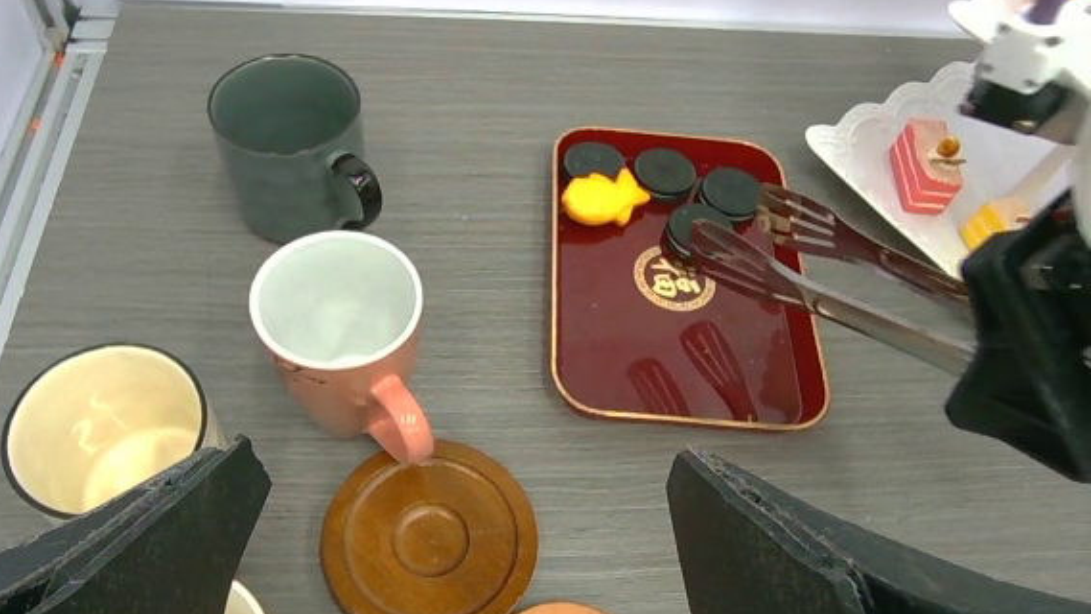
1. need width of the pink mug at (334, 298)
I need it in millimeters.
approx. 66 mm
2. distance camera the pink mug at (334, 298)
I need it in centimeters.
approx. 40.5 cm
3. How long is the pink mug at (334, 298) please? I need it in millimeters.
approx. 109 mm
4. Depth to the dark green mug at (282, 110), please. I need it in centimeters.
approx. 48.7 cm
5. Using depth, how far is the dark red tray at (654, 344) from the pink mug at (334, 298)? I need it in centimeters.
approx. 20.2 cm
